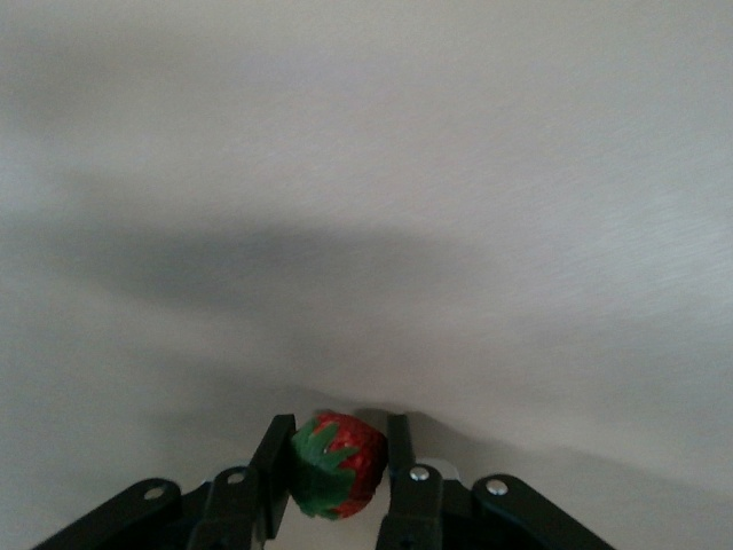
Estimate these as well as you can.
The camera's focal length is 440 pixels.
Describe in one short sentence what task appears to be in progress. A gripper seems to be picking up or holding a strawberry.
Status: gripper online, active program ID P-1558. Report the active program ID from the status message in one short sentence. The active program ID is P-1558.
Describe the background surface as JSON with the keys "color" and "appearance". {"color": "pale grey", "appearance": "plain, with soft shadows"}
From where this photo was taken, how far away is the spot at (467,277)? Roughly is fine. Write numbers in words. fifteen centimetres
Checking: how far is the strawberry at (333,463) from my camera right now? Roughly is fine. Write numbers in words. thirteen centimetres
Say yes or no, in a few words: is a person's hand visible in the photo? No, no hand is visible.
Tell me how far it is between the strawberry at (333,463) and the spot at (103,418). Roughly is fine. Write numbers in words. eleven centimetres
